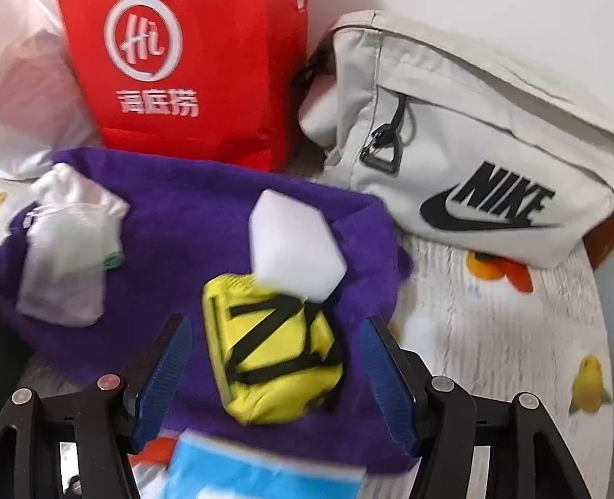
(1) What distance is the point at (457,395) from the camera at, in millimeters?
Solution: 72 mm
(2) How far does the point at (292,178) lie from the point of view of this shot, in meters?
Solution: 0.270 m
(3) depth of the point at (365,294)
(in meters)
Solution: 0.200 m
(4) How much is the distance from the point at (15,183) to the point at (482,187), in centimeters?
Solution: 55.9 cm
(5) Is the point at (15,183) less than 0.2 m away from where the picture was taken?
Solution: no
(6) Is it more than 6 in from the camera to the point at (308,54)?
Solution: yes
